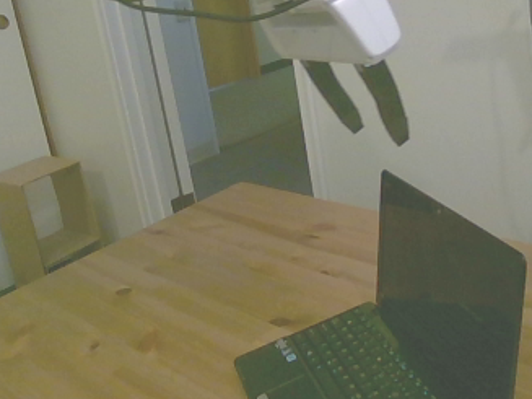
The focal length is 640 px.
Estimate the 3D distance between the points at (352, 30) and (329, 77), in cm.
15.2
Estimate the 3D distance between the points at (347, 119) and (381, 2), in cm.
18.7
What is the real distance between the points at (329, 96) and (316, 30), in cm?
10.8
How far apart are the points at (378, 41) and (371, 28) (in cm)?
1.2
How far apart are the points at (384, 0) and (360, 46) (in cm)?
4.3
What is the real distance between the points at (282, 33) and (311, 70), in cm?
5.0
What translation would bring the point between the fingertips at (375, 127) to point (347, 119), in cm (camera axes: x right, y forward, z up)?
-2.8, 2.9, 0.8
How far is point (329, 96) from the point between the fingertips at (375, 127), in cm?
5.9
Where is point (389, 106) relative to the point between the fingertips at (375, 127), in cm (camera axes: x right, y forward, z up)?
1.0, -5.8, 2.1
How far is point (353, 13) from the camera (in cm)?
52.0
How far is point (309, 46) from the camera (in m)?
0.617
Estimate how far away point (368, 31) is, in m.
0.526
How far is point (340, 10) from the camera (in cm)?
51.7
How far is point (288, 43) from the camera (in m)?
0.654
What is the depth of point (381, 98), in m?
0.592
